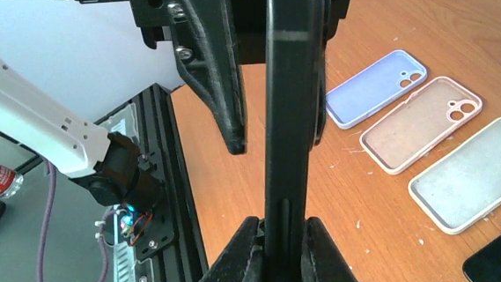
Question: Depth of the lilac case seen at (x=377, y=88) from the viewer?
A: 98.8 cm
B: 51.8 cm
C: 188.6 cm
D: 360.1 cm
Answer: B: 51.8 cm

Question: What is the maximum extent of the pinkish case seen at (x=420, y=123)?
A: 24.2 cm
B: 15.4 cm
Answer: B: 15.4 cm

Question: Which one is closer to the lens, the black phone seen at (x=286, y=80) or the pinkish case seen at (x=420, y=123), in this image?
A: the pinkish case
B: the black phone
Answer: B: the black phone

